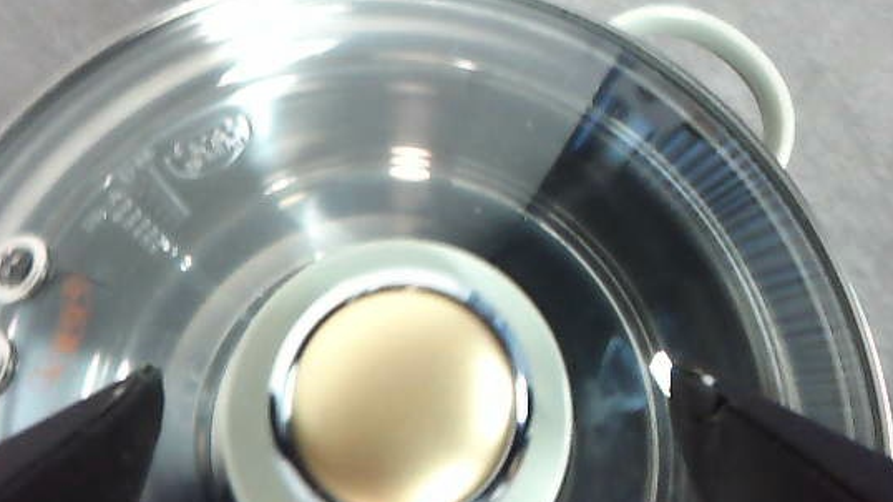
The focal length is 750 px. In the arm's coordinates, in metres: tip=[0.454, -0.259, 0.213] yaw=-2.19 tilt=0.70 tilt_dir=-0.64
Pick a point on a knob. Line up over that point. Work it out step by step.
Knob: at (397, 408)
Where the gripper would land: (417, 387)
Error right in the image ~ -0.004 m
Error up in the image ~ -0.003 m
Image right, in the arm's axes = (cos(yaw), sin(yaw)) = (cos(-2.19), sin(-2.19)) = (-0.580, -0.814)
Image up, in the arm's axes = (-sin(yaw), cos(yaw)) = (0.814, -0.580)
Move = error right * image right + error up * image up = -0.004 * (-0.580, -0.814) + (-0.003) * (0.814, -0.580) = (0.000, 0.005) m
New position = tip + move = (0.454, -0.259) + (0.000, 0.005) = (0.454, -0.254) m
Length of the move = sqrt(0.000**2 + 0.005**2) = 0.005 m
Lined up before the move (within 0.02 m)? 0.005 < 0.02, so yes
